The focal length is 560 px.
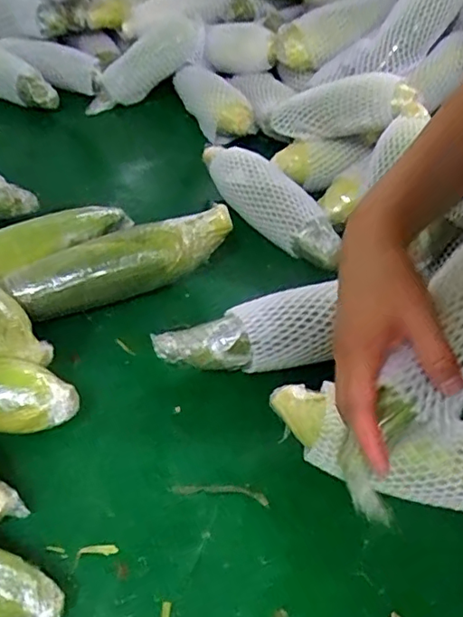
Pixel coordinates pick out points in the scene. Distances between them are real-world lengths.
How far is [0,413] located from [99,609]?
0.170 meters

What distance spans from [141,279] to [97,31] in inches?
24.53

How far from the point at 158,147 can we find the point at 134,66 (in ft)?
0.585

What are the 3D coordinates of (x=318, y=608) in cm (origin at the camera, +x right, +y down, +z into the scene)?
(6.4, 22.0, 40.1)

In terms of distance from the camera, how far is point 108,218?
0.672m

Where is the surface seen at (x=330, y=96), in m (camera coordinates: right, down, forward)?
(0.132, -0.281, 0.746)

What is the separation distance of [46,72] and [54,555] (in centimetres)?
81.8

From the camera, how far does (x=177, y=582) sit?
0.409 m

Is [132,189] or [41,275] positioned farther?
[132,189]

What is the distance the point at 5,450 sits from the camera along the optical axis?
46.8 cm

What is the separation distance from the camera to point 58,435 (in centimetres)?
48.2

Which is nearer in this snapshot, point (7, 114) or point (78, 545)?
point (78, 545)

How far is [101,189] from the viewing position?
3.746 ft

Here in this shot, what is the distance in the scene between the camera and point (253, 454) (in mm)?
487

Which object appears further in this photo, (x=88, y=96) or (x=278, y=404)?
(x=88, y=96)

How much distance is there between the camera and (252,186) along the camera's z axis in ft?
2.285

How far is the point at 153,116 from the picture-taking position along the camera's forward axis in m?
1.024

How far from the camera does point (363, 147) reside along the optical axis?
754 mm

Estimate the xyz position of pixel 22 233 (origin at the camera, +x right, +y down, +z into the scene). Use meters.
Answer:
(-0.224, -0.080, 0.605)

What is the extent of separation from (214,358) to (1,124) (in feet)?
2.275

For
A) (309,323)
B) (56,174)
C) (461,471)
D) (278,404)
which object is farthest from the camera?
(56,174)

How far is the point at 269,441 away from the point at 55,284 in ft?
0.873

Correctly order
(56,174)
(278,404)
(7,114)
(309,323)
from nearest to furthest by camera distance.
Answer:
(278,404)
(309,323)
(7,114)
(56,174)
